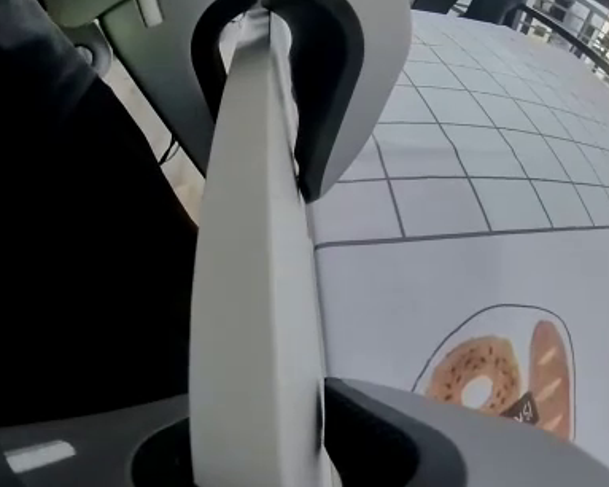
- the point at (385, 360) distance from viewpoint (inches): 4.8
- the point at (384, 411)-the point at (409, 59) closer to camera: point at (384, 411)
- the point at (388, 64) range from camera (inches): 3.1
- camera range to the point at (425, 67) (inches): 9.8
